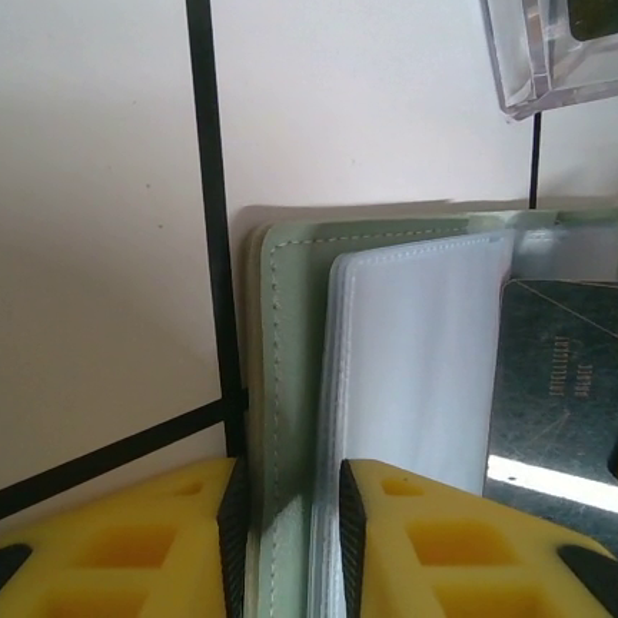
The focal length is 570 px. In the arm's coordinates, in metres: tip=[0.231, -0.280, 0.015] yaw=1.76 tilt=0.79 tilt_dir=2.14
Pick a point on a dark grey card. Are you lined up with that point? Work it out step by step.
Dark grey card: pixel (602, 376)
Where the gripper would land, going straight down: (278, 475)
Gap right in the picture ≈ 0.082 m
Gap up in the picture ≈ 0.002 m
Picture right, in the arm's axes = (cos(yaw), sin(yaw)) = (cos(1.76), sin(1.76)) = (-0.188, 0.982)
Picture up, in the arm's axes = (-sin(yaw), cos(yaw)) = (-0.982, -0.188)
Move = gap right × picture right + gap up × picture up = 0.082 × (-0.188, 0.982) + 0.002 × (-0.982, -0.188) = (-0.017, 0.080) m
Target = tip + move = (0.231, -0.280) + (-0.017, 0.080) = (0.214, -0.200) m
Distance to move = √((-0.017)² + 0.080²) = 0.082 m
Lined up (within 0.02 m)? 0.082 ≥ 0.02, so no
